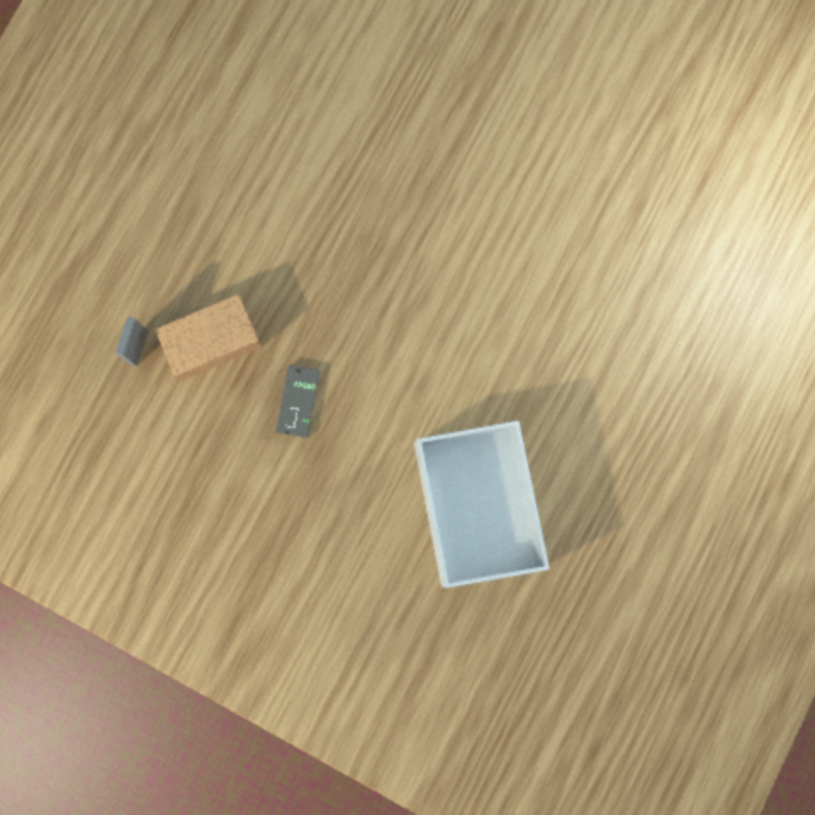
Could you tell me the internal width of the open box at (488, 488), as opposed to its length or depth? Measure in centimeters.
around 9 cm
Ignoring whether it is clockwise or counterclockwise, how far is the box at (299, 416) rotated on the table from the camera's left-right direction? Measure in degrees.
around 80°
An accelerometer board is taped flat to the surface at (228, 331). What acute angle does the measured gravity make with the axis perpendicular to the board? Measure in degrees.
around 0°
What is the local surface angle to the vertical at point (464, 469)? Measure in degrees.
around 90°
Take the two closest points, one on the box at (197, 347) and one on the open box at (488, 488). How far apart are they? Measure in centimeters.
around 18 cm
